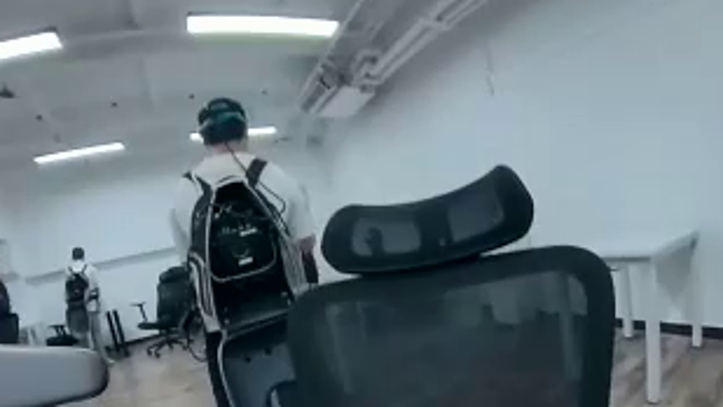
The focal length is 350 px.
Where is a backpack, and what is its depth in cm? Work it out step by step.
Location: (242, 256)
Edge pixels: (189, 256), (284, 229)
Size in pixels = √((284 - 189)² + (256 - 229)²) = 99 px
Actual size ≈ 30.6 cm
Distance from the camera = focal length × actual size / size in pixels = 350 × 30.6 / 99 = 108.2 cm
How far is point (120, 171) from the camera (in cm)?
451.1
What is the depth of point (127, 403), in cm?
246.7
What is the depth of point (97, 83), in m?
3.23
